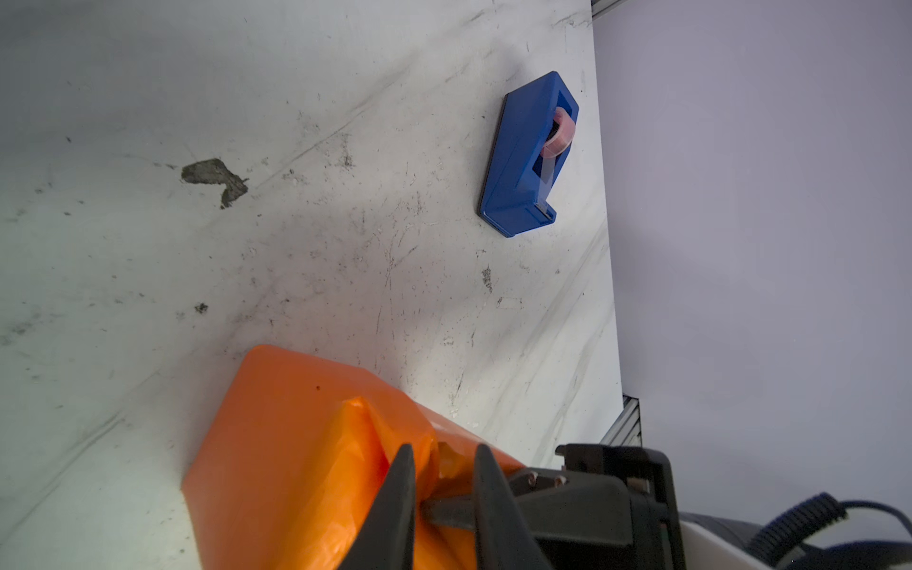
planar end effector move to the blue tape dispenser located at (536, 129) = right 93 mm, up 72 mm
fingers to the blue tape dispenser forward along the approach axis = 298 mm
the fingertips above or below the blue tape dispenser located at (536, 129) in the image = below
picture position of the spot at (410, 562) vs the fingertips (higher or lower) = lower
